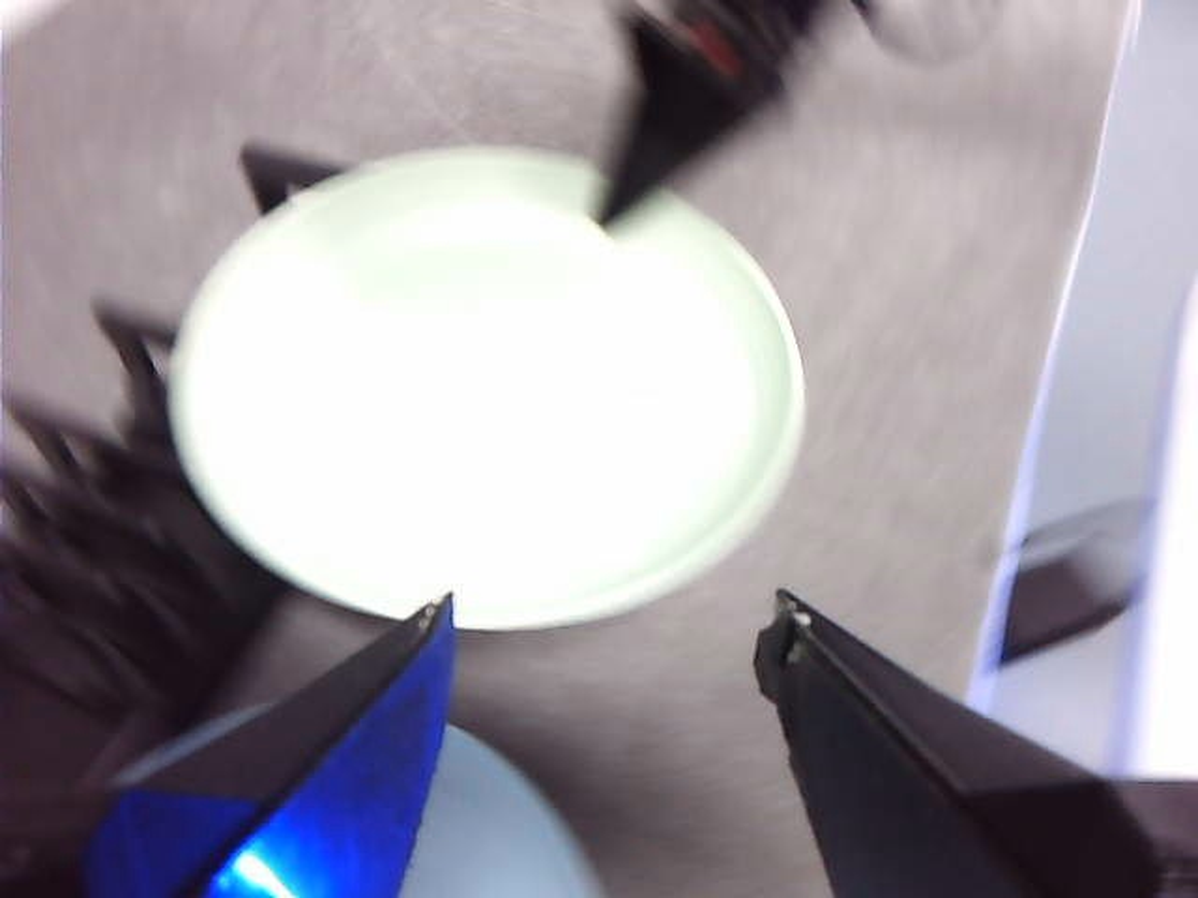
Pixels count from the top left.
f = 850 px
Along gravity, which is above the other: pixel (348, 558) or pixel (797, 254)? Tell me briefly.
Pixel (348, 558) is higher.
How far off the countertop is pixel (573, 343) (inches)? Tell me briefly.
It's 3.4 inches up.
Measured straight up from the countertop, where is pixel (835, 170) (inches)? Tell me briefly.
It's 0.0 inches up.
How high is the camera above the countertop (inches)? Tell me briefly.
The camera is at 12.3 inches.
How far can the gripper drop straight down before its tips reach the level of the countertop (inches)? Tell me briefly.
The tips are 7.5 inches up.
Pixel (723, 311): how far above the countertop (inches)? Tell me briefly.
Its height is 3.8 inches.
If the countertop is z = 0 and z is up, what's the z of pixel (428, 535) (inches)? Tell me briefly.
Its height is 3.1 inches.
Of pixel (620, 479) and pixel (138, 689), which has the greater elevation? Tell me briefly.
Pixel (620, 479) is higher.
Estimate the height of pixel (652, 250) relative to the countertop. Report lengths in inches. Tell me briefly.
It's 4.1 inches up.
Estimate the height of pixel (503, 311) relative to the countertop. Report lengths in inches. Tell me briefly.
Its height is 3.7 inches.
